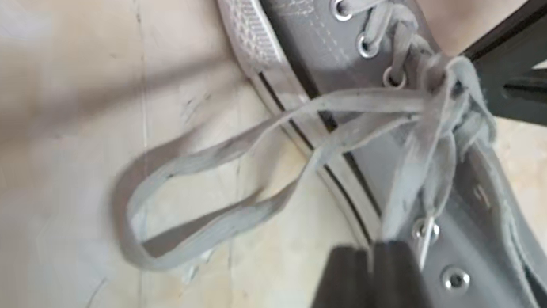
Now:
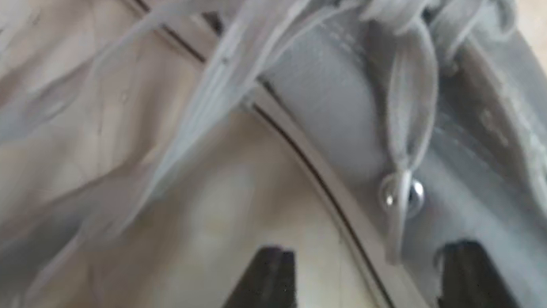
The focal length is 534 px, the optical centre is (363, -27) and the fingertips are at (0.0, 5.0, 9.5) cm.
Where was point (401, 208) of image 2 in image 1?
[426, 239]
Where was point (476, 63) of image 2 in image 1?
[478, 157]
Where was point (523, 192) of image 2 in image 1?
[493, 239]
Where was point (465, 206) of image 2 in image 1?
[461, 243]
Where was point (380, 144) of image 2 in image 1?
[418, 199]
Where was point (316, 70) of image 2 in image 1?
[386, 152]
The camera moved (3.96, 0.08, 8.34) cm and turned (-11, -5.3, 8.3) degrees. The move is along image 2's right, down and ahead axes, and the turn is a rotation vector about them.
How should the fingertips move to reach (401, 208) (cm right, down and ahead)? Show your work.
Match in image 1: (426, 239)
Lens distortion: small
With the camera's turn undone = (426, 239) rotated by (11, 5.3, -8.3) degrees = (499, 110)
Parallax in x = 499 - 401 = 98 px
Pixels from centre = 499 - 363 = 136 px
Depth = (focal length × move right - pixels from centre × move ahead) / parallax = (534 × 3.96 - 136 × 8.34) / 98 = (2114.64 - 1134.24) / 98 = 980.4 / 98 = 10.0 cm
Right of the camera ≈ 0.7 cm
Down from the camera ≈ 4.1 cm
From the fingertips = (right, down, depth) - fingertips = (0.7, 4.1, 10.0) - (0.0, 5.0, 9.5) = (0.7, -0.9, 0.5) cm
Between the fingers? maybe
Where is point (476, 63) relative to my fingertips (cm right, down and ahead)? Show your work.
Match in image 1: (478, 157)
Lens distortion: small
With the camera's turn undone = (478, 157) rotated by (11, 5.3, -8.3) degrees = (543, 30)
Parallax in x = 543 - 476 = 67 px
Pixels from centre = 543 - 363 = 180 px
Depth = (focal length × move right - pixels from centre × move ahead) / parallax = (534 × 3.96 - 180 × 8.34) / 67 = (2114.64 - 1501.2) / 67 = 613.44 / 67 = 9.2 cm
Right of the camera = (x - centre x) × depth / focal length = (476 - 363) × 9.2 / 534 = 1.9 cm
Down from the camera = (y - centre y) × depth / focal length = (63 - (-27)) × 9.2 / 534 = 1.6 cm
From the fingertips = (right, down, depth) - fingertips = (1.9, 1.6, 9.2) - (0.0, 5.0, 9.5) = (1.9, -3.4, -0.3) cm
Between the fingers? no
